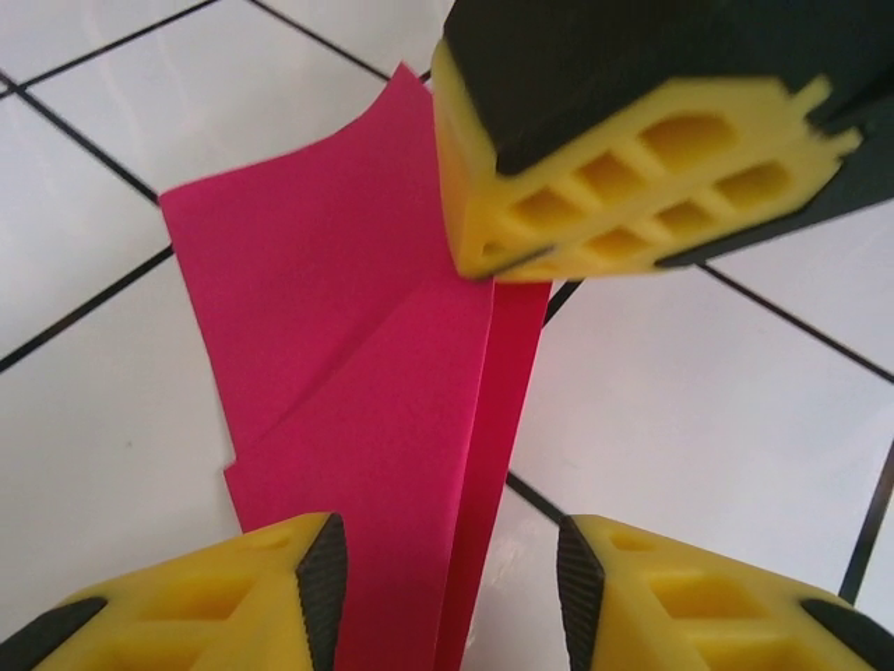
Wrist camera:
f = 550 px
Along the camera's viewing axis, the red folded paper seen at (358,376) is 5.6 in out.
